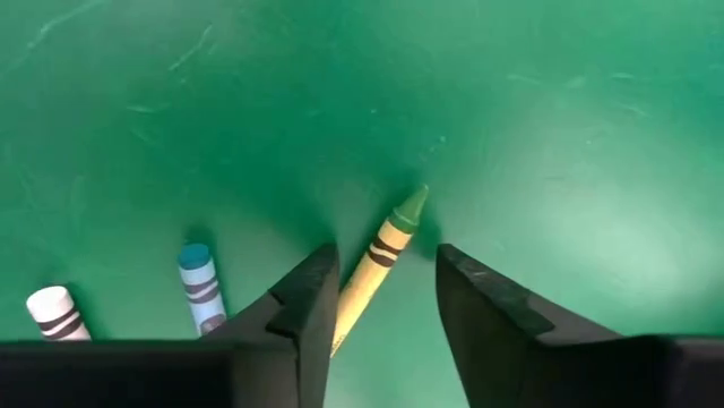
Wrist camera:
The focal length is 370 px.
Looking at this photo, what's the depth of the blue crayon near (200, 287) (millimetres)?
99 mm.

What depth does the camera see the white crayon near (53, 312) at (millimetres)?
98 mm.

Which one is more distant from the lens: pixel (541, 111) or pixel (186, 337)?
Pixel (186, 337).

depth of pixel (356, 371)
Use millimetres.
126 mm.

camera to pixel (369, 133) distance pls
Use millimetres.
91 mm.

